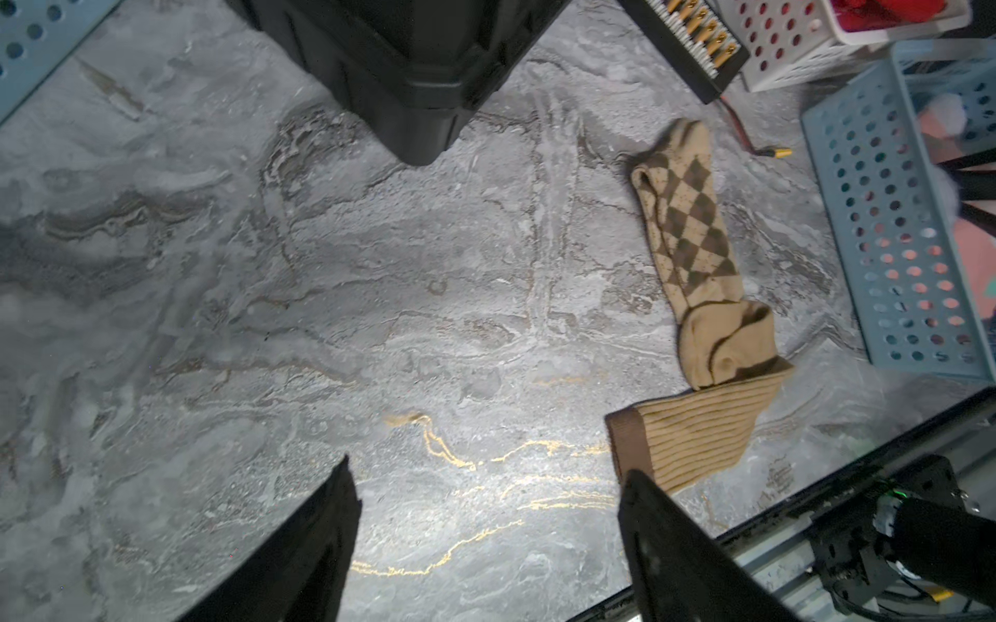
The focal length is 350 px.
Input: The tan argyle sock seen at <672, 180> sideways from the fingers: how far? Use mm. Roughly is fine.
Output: 161 right
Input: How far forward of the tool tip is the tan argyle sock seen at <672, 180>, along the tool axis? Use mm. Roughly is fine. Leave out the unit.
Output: 256
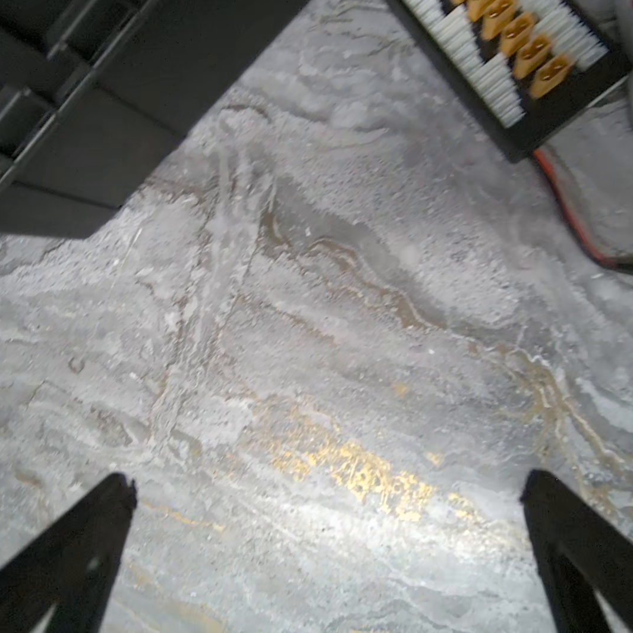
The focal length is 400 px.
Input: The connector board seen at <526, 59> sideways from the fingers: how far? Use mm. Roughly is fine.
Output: 98 right
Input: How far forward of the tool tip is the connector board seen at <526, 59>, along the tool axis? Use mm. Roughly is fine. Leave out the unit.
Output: 169
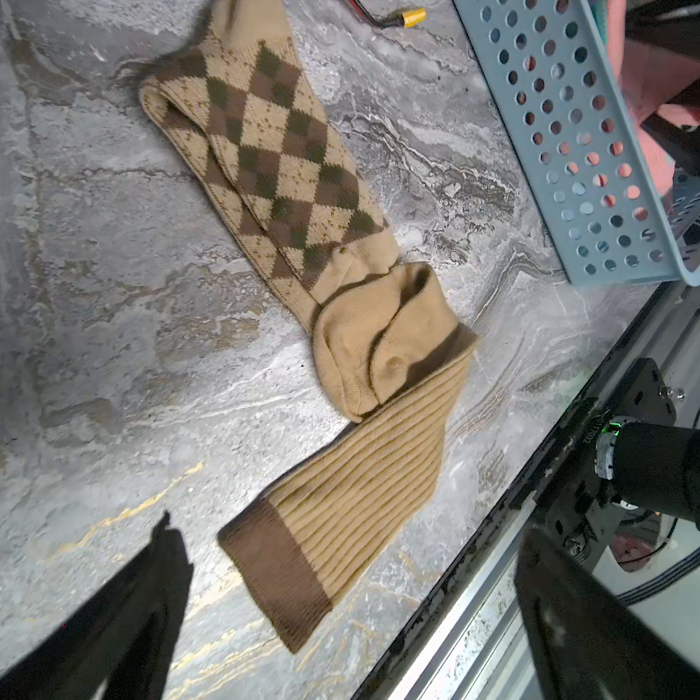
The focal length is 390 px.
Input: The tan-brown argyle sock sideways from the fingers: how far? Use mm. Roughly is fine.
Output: 62 left
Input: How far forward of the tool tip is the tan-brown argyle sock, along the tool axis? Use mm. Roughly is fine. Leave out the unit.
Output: 157
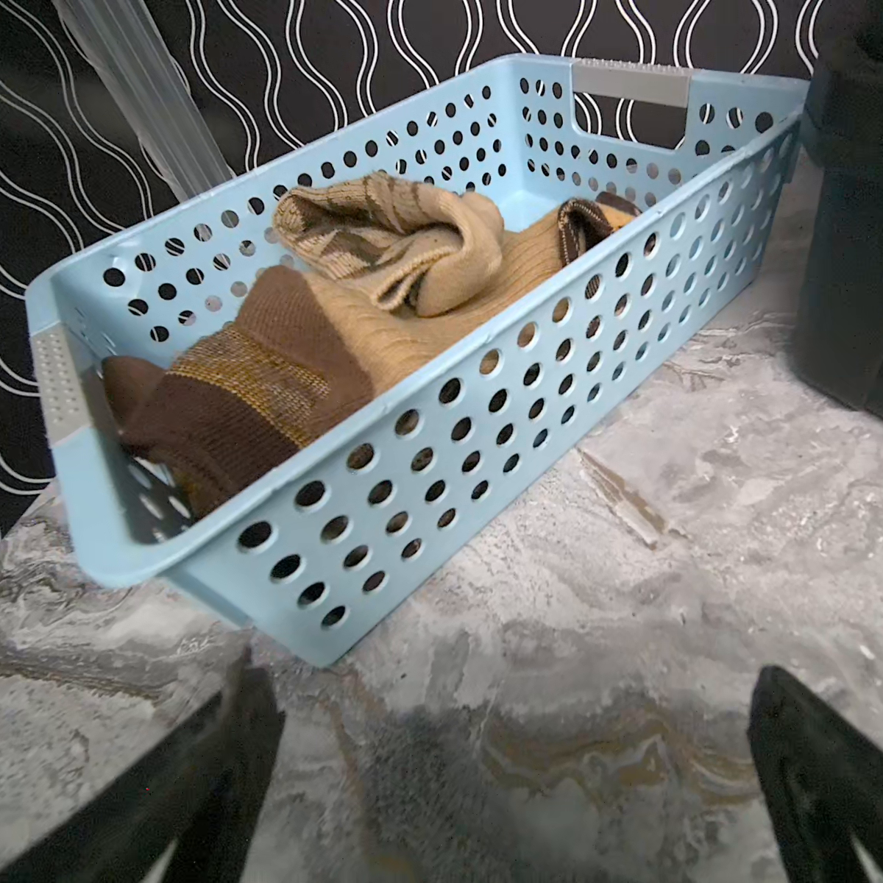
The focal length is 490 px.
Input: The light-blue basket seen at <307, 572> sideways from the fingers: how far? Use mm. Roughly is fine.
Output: 56 left
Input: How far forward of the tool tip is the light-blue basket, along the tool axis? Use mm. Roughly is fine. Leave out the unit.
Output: 39
